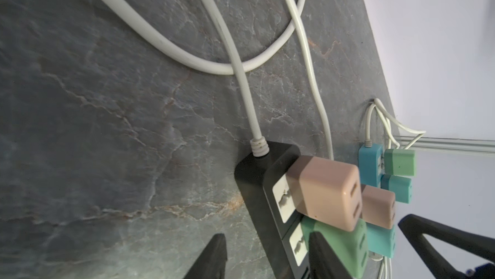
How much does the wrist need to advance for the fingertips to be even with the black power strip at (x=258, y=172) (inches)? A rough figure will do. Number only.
2

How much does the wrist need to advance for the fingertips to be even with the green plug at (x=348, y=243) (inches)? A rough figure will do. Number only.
1

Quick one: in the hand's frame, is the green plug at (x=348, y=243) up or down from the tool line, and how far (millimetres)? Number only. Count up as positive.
-37

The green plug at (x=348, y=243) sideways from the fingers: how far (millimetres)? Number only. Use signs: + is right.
+62

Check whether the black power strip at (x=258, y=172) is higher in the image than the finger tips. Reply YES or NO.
YES

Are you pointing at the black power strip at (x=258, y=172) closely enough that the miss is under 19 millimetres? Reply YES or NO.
YES

